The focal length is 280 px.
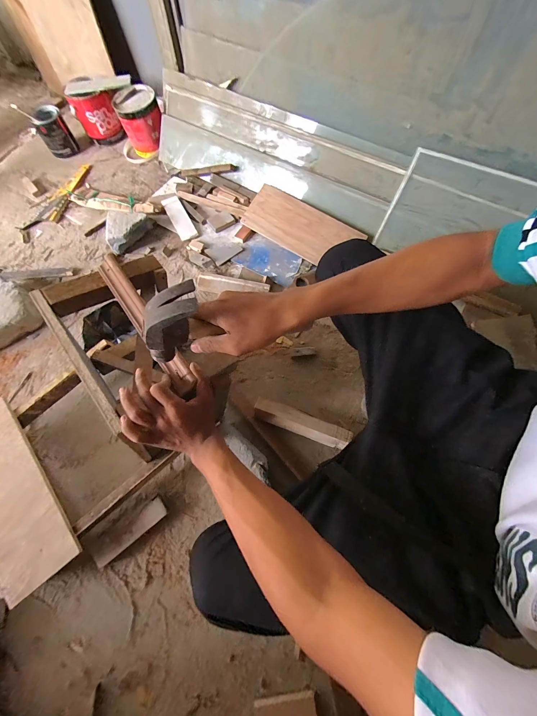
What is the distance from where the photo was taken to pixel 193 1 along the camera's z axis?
2.553 feet

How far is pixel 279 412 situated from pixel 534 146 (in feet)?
2.824

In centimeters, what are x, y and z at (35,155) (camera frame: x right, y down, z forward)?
(-88.1, -76.5, 104.0)

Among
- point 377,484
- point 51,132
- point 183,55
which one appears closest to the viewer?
point 377,484

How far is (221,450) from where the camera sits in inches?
14.98

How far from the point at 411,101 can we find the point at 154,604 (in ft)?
4.194

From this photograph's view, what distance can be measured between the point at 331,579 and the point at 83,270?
1032 mm

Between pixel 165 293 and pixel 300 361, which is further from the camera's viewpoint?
pixel 300 361

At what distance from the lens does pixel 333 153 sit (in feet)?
2.651

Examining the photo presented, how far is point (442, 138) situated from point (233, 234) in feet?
2.014

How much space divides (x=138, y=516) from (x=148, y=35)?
140.4 centimetres

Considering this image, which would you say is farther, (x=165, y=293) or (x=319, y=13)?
(x=319, y=13)

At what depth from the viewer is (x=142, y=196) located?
1.023 metres

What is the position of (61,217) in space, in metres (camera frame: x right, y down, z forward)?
(-0.716, -0.486, 0.954)

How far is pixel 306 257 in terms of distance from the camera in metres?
0.865

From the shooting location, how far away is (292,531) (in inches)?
11.25

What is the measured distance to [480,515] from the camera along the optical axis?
1.092 feet

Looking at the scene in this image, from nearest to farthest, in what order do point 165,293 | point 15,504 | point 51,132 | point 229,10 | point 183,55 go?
1. point 165,293
2. point 15,504
3. point 229,10
4. point 183,55
5. point 51,132

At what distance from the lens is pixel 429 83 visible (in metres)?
0.639

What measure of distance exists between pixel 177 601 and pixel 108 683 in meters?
0.162

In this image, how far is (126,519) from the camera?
0.607 meters

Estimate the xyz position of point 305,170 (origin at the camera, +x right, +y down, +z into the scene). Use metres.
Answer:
(0.115, -0.591, 0.869)

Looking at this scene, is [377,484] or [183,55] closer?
[377,484]
